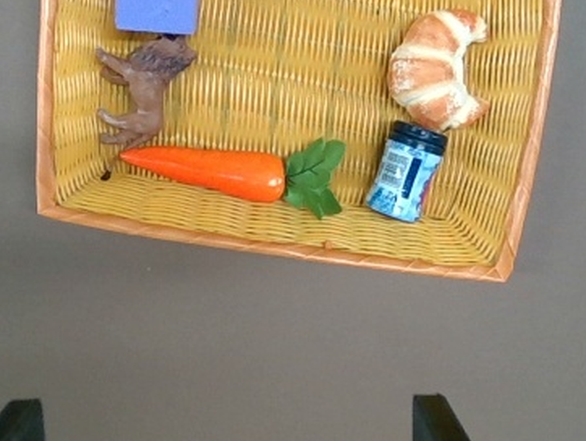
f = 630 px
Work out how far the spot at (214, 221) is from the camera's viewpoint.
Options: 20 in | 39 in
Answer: 20 in
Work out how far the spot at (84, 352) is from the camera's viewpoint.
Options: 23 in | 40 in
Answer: 23 in
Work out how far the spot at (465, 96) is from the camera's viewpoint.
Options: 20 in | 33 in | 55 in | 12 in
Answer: 20 in
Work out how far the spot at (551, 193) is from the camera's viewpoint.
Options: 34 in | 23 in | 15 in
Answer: 23 in
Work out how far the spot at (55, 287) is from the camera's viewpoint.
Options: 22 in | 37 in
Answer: 22 in
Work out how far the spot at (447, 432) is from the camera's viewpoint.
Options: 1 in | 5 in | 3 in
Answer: 5 in
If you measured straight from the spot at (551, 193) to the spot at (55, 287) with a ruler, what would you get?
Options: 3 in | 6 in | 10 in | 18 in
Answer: 18 in
